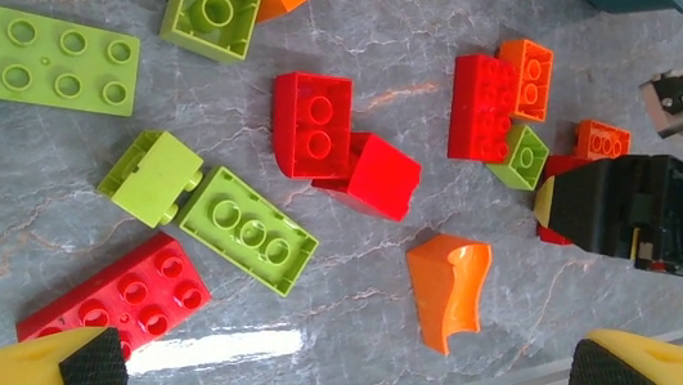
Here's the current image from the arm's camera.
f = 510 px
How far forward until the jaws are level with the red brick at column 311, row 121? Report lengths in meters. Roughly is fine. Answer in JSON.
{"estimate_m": 0.15}
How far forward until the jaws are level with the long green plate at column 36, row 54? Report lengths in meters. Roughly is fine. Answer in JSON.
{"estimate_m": 0.11}
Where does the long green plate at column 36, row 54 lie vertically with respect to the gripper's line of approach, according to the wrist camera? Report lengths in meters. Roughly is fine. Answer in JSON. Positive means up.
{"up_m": 0.03}
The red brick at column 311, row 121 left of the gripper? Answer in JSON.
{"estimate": true}
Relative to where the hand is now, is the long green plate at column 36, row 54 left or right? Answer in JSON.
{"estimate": "left"}
